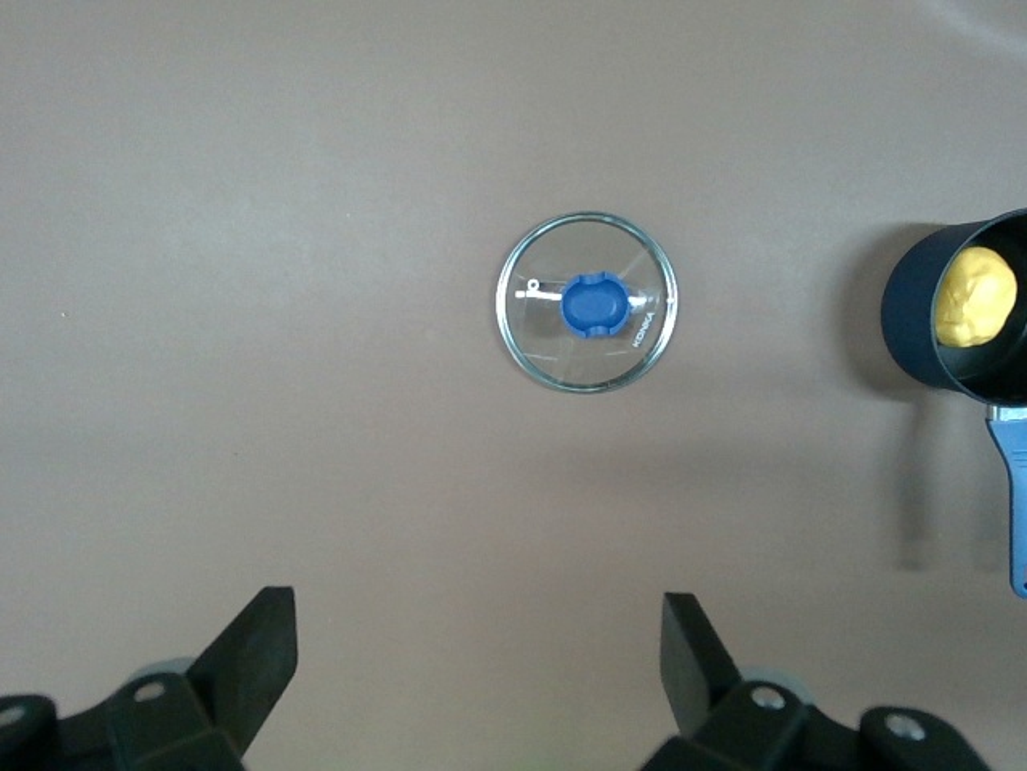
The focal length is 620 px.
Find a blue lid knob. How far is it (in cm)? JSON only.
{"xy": [594, 304], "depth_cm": 55.2}
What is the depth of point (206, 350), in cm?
60.0
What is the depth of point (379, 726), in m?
0.666
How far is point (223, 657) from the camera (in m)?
0.117
